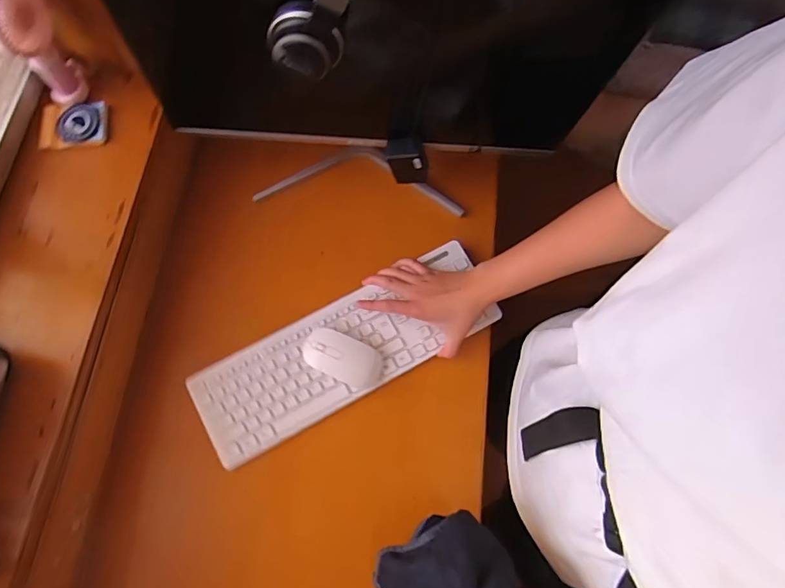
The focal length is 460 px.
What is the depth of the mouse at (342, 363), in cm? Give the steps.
Edge pixels: (306, 338), (380, 379)
Actual size ~ 11.5 cm
Size in the image = sqrt((380 - 306)**2 + (379 - 338)**2) = 85 px
Depth = focal length * actual size / size in the image = 460 * 11.5 / 85 = 62.2 cm
